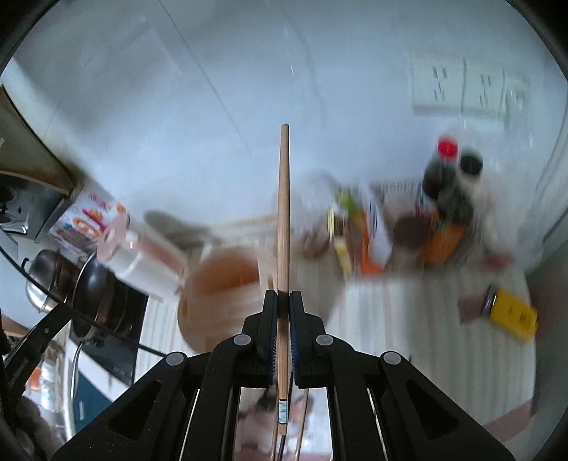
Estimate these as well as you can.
By my estimate, the spot at (226, 283) is 270 millimetres from the camera.
By my estimate, the spot at (432, 295) is 332 millimetres from the camera.
By my estimate, the spot at (121, 318) is 476 millimetres from the camera.
By my estimate, the spot at (146, 107) is 242 millimetres from the camera.
By my estimate, the spot at (430, 326) is 306 millimetres from the camera.
By my estimate, the spot at (122, 366) is 445 millimetres from the camera.
A straight line from the spot at (432, 295) to the spot at (226, 283) would be 361 millimetres long.
